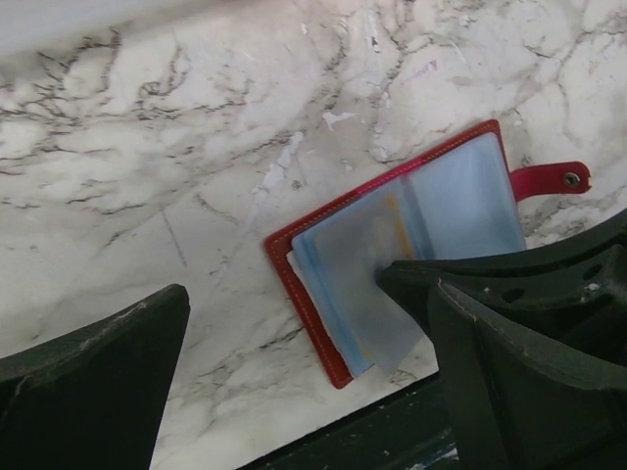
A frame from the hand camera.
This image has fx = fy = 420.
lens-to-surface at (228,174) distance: 20 cm
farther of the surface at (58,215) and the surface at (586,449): The surface at (58,215)
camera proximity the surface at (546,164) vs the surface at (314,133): The surface at (314,133)
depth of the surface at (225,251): 21 cm
